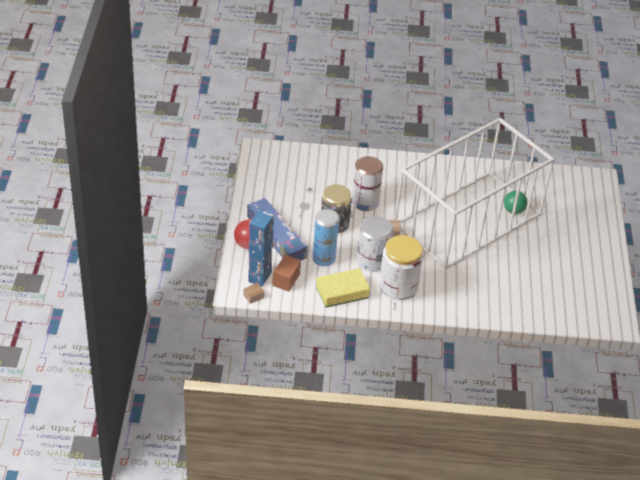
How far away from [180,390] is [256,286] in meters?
0.777

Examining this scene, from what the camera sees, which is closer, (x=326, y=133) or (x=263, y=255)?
(x=263, y=255)

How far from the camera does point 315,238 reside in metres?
2.892

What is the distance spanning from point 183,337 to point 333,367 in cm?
42.7

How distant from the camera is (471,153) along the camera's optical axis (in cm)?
428.4

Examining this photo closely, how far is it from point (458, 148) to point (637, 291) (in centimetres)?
78.1

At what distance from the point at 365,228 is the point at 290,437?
539mm

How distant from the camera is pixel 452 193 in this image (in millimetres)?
3123

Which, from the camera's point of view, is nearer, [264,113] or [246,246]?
[246,246]

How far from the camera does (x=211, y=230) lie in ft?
13.022

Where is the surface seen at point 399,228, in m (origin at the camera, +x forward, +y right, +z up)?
(2.991, 0.181, 0.026)

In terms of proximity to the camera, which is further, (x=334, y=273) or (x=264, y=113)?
(x=264, y=113)

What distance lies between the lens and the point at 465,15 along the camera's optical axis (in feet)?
15.846

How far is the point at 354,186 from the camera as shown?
3.040 metres

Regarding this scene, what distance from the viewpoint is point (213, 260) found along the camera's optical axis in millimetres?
3881

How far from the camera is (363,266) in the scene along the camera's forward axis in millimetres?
2930

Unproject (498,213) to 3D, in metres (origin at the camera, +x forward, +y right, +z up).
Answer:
(2.963, 0.402, 0.060)

